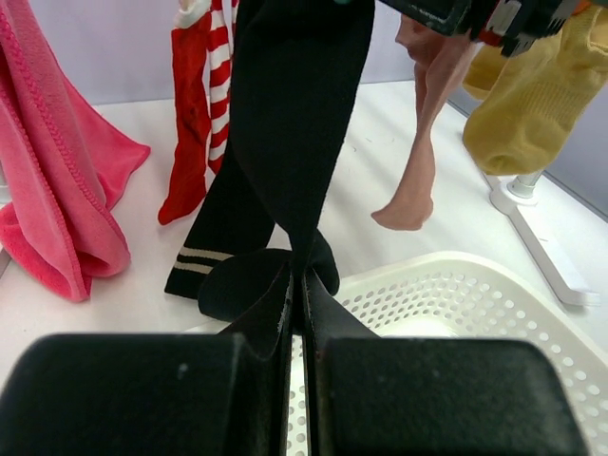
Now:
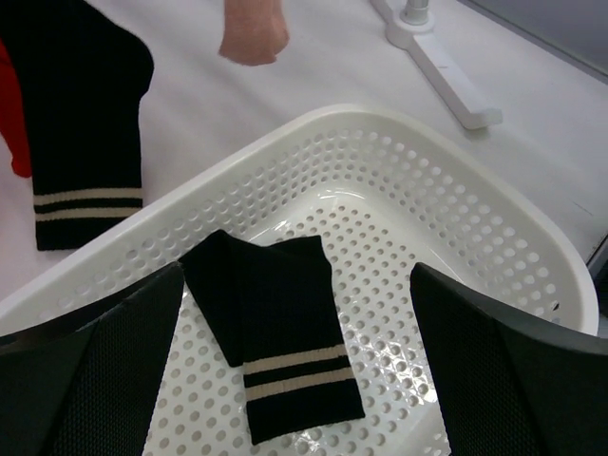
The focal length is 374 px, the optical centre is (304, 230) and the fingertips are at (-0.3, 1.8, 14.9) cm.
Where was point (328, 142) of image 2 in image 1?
[442, 281]
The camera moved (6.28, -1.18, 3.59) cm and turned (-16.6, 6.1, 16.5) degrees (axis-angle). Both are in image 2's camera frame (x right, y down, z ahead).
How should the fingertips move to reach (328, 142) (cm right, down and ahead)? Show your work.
Match in image 1: (442, 281)
Lens distortion: small
With the camera's turn undone = (442, 281) rotated by (16.6, -6.1, -16.5) degrees = (394, 138)
Parallax in x = 394 − 328 = 66 px
Pixels from centre = 394 − 304 = 90 px
Depth = (focal length × move right − pixels from centre × move ahead) ÷ parallax = (374 × 6.28 − 90 × 3.59) ÷ 66 = (2348.72 − 323.1) ÷ 66 = 2025.62 ÷ 66 = 30.7 cm
Right of the camera = (x − centre x) × depth ÷ focal length = (328 − 304) × 30.7 ÷ 374 = 2.0 cm
Down from the camera = (y − centre y) × depth ÷ focal length = (142 − 230) × 30.7 ÷ 374 = -7.2 cm
Offset = (right, down, depth) − fingertips = (2.0, -7.2, 30.7) − (-0.3, 1.8, 14.9) = (2.3, -9.0, 15.8) cm
Is that point where the fingertips would close? no
